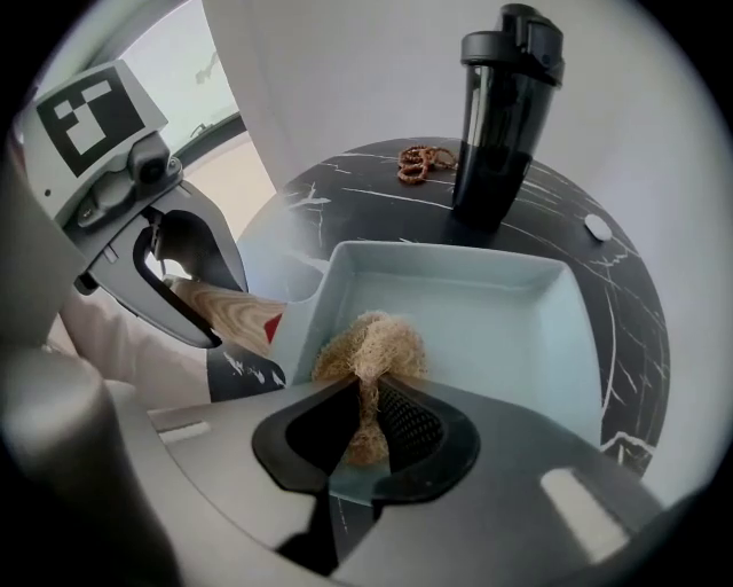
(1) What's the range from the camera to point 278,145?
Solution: That's 451 mm.
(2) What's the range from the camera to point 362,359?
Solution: That's 109 mm.
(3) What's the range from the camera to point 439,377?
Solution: That's 106 mm.
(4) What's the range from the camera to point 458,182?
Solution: That's 166 mm.
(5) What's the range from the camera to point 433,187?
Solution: That's 230 mm.
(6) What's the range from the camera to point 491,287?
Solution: That's 131 mm.
